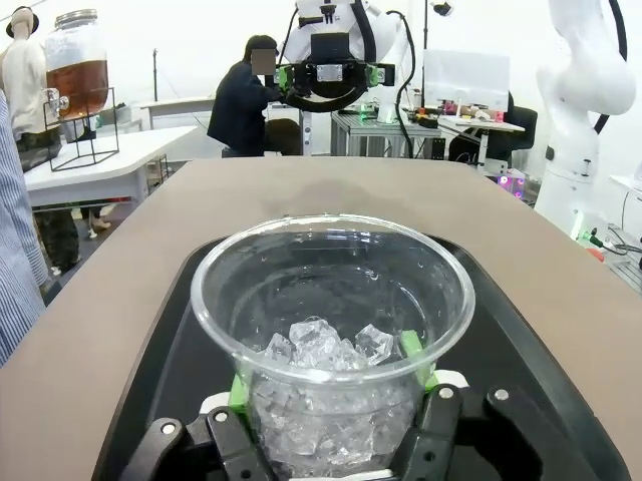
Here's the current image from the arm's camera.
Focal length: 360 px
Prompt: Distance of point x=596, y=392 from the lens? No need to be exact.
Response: The depth is 19 centimeters.

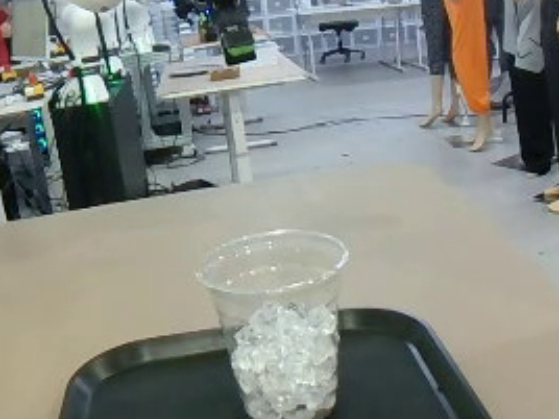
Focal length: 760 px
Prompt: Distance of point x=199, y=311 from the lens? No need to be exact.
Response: The depth is 62 centimeters.

